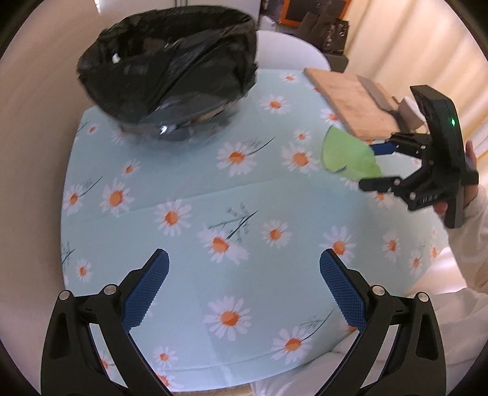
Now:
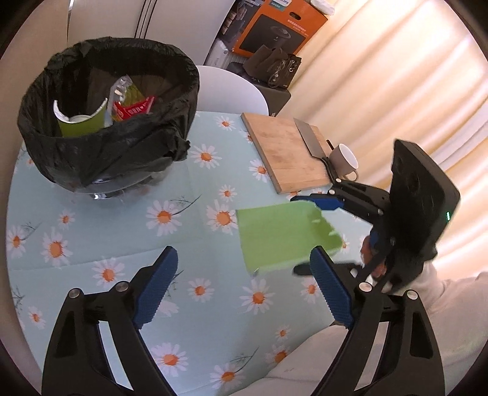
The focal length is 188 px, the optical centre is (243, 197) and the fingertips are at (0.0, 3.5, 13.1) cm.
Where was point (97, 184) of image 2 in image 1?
[164, 110]
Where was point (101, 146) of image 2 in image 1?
[166, 62]
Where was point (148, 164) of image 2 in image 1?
[217, 82]
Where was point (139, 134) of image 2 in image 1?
[205, 45]
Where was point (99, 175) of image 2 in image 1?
[166, 96]
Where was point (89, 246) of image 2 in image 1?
[153, 191]
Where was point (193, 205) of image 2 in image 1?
[267, 146]
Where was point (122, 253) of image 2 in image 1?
[190, 194]
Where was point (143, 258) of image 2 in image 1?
[213, 198]
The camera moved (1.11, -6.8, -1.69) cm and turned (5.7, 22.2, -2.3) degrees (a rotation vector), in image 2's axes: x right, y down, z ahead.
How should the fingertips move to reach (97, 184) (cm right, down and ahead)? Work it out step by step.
In image 1: (164, 110)
Lens distortion: too large to triangulate
Depth by eye ≈ 15.3 cm
Right of the camera ≈ -15.3 cm
Down from the camera ≈ -1.4 cm
From the fingertips = (right, down, depth) - fingertips = (-15.3, -1.4, 15.3) - (0.0, 3.5, 13.1) = (-15.3, -4.9, 2.2) cm
Is that point where the fingertips would close? no
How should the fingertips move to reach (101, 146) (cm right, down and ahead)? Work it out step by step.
In image 1: (166, 62)
Lens distortion: too large to triangulate
Depth by eye ≈ 11.3 cm
Right of the camera ≈ -11.3 cm
Down from the camera ≈ -4.1 cm
From the fingertips = (right, down, depth) - fingertips = (-11.3, -4.1, 11.3) - (0.0, 3.5, 13.1) = (-11.3, -7.6, -1.8) cm
Is that point where the fingertips would close? no
